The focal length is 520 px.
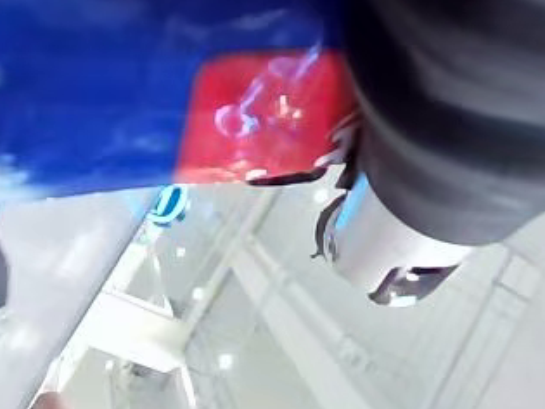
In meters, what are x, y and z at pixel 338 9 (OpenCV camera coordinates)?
(0.011, -0.034, 0.087)

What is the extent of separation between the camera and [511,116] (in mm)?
61

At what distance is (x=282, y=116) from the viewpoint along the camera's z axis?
9.4 centimetres

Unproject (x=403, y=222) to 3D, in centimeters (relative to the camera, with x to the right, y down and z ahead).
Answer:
(2.3, 0.3, 8.9)

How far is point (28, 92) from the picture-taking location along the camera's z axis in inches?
3.17

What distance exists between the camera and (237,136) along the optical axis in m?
0.094

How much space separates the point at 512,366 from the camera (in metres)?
0.736

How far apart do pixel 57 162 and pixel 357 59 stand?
0.162 ft

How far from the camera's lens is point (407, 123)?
66mm

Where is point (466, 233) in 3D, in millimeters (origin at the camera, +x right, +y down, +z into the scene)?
(33, 5, 86)

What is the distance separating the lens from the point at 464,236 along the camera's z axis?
0.285ft

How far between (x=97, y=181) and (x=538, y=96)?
71 mm

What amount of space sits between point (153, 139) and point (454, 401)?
817 mm

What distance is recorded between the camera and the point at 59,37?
78 mm

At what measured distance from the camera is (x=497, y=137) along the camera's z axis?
0.062 metres

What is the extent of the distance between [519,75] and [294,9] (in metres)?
0.044

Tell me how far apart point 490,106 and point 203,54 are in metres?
0.046
